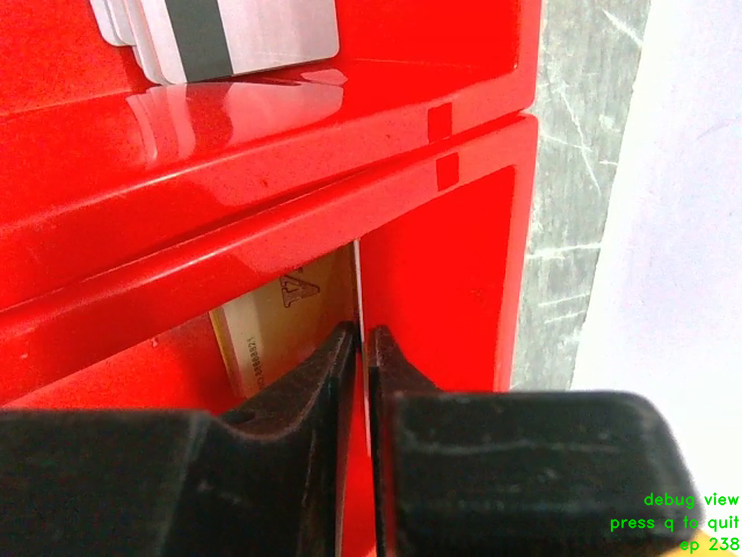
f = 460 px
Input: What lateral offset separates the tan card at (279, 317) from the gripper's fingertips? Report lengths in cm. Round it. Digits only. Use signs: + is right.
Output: -3
